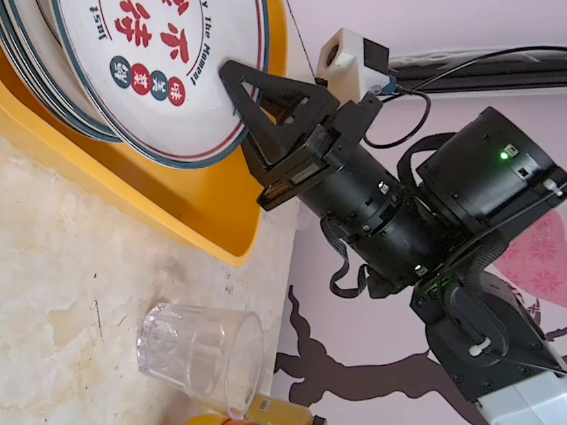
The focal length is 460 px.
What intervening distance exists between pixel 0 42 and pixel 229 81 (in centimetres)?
17.5

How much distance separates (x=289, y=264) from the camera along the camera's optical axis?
0.838m

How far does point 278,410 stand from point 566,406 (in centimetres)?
39.2

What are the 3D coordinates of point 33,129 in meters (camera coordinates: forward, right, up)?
(0.168, -0.100, 0.032)

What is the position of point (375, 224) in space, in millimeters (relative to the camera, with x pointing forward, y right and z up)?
(364, 59, -9)

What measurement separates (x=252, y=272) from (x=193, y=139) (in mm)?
375

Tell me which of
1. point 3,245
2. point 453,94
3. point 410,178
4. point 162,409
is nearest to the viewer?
point 3,245

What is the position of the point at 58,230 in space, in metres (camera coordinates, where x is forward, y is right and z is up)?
(0.281, -0.148, -0.011)

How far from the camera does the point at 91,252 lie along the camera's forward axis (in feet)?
1.040

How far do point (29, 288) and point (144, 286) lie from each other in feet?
0.451

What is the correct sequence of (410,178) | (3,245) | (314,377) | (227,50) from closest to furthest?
(3,245) → (227,50) → (410,178) → (314,377)

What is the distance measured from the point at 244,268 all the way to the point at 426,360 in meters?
0.363

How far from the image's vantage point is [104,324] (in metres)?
0.339

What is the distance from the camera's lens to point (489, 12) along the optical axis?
84.0cm

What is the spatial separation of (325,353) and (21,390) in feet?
2.169

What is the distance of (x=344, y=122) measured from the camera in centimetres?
33.6

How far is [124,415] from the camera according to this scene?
376 millimetres

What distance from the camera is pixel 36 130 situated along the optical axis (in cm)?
17.0

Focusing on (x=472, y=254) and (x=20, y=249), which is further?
(x=472, y=254)

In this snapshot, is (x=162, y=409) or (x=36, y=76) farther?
(x=162, y=409)

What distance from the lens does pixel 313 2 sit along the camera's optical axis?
82.4cm

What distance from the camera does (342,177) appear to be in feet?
1.147
